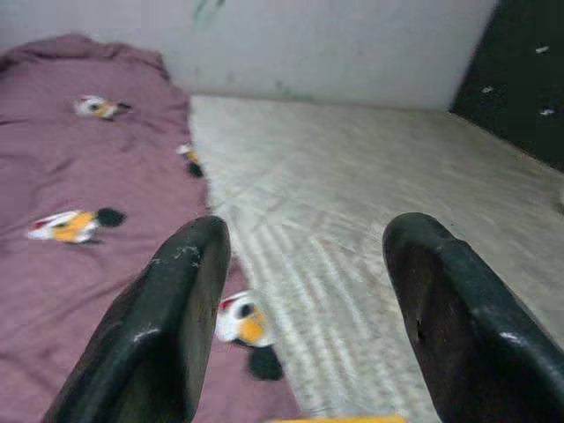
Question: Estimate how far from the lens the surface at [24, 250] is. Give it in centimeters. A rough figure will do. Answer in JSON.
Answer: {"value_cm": 52}

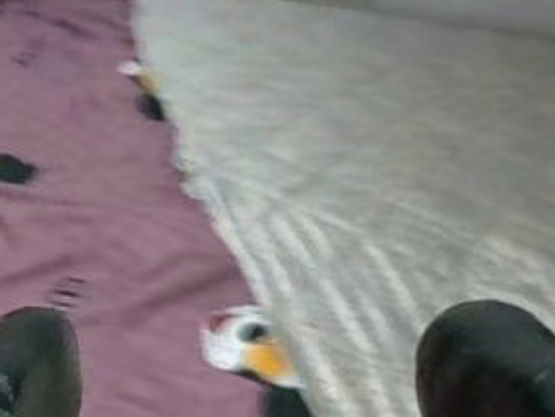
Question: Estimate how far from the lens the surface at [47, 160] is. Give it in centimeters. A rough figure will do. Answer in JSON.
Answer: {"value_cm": 77}

